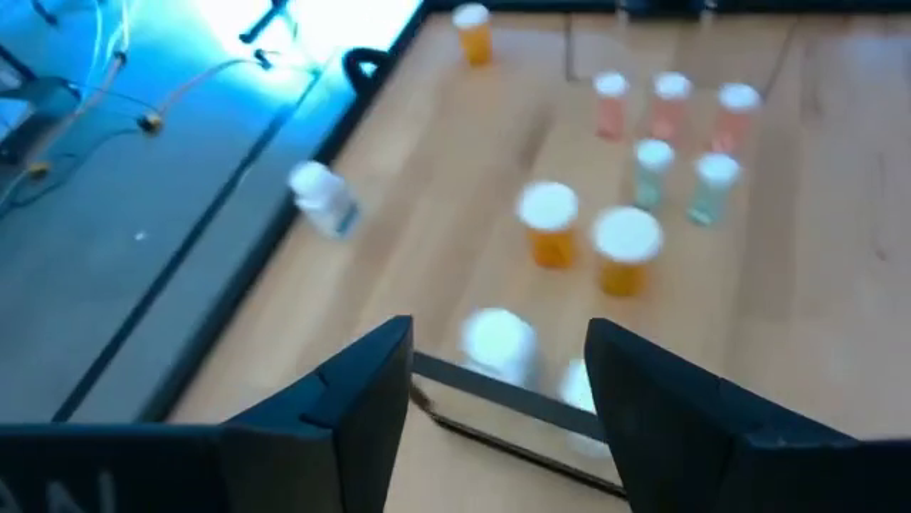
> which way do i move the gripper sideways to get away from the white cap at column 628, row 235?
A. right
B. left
B
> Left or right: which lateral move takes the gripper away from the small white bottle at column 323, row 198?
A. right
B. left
A
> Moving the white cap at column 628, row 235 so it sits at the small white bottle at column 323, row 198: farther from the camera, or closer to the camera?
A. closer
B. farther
B
